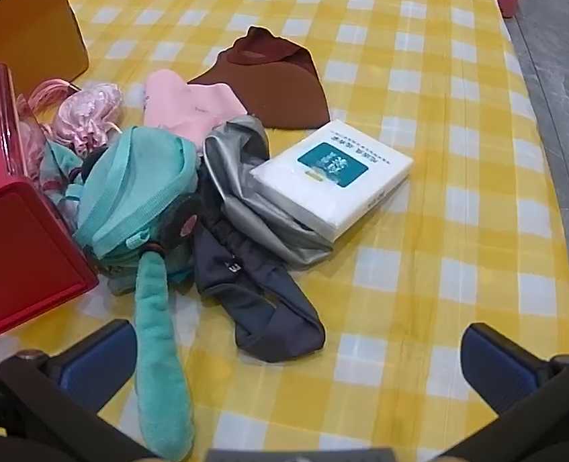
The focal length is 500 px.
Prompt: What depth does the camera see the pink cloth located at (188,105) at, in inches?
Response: 16 in

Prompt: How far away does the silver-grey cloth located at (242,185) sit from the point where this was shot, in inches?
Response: 12 in

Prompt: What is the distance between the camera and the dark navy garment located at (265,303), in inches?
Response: 12 in

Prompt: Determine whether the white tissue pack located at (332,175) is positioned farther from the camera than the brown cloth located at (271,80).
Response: No

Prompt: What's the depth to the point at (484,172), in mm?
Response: 358 mm

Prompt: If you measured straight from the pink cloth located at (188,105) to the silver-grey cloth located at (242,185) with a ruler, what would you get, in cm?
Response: 15 cm

